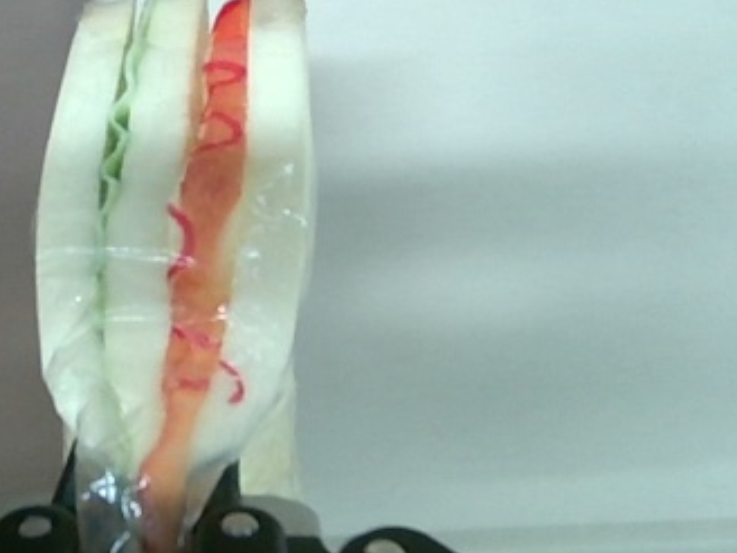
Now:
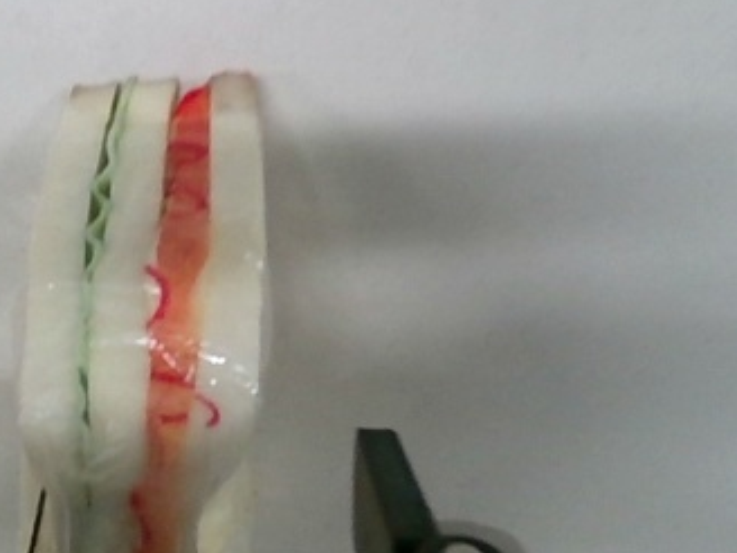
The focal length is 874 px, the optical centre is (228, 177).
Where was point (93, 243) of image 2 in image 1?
moved
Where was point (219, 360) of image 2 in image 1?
moved
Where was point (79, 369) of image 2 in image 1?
moved
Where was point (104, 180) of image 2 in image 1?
moved
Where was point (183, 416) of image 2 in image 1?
moved
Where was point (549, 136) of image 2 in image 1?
[718, 29]
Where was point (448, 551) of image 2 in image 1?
on the gripper
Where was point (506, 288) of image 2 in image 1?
[680, 151]
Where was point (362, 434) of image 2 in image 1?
on the gripper
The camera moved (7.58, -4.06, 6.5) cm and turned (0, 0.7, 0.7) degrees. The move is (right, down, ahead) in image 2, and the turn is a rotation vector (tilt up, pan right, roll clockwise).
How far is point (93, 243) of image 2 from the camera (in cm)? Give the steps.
Same point in image 1: it moved, so can't triangulate
Depth by eye ~ 16.3 cm
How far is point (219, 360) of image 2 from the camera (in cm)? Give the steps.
Same point in image 1: it moved, so can't triangulate
Depth by eye ~ 15.0 cm
